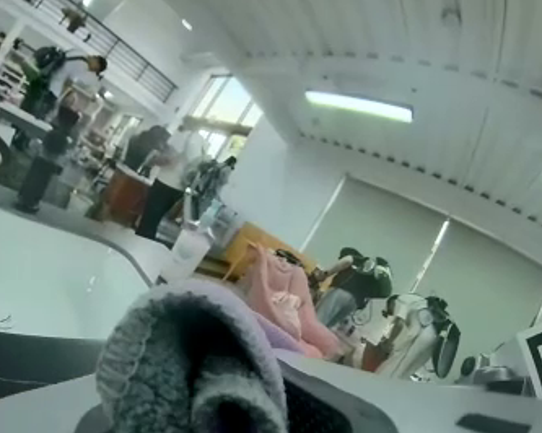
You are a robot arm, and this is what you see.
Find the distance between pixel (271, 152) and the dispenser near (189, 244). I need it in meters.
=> 4.72 meters or so.
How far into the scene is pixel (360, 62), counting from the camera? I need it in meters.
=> About 2.25 meters.
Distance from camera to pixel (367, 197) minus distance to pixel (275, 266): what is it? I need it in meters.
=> by 2.25 meters
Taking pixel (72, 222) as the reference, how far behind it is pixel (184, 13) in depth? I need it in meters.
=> I'd say 1.85 meters.
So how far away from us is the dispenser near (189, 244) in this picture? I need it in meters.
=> It's about 0.46 meters away.
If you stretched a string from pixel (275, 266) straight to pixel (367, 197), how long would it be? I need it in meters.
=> It's about 2.83 meters.
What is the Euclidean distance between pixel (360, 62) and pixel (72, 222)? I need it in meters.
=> Somewhere around 2.74 meters.
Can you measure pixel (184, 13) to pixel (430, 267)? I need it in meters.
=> Looks like 4.57 meters.
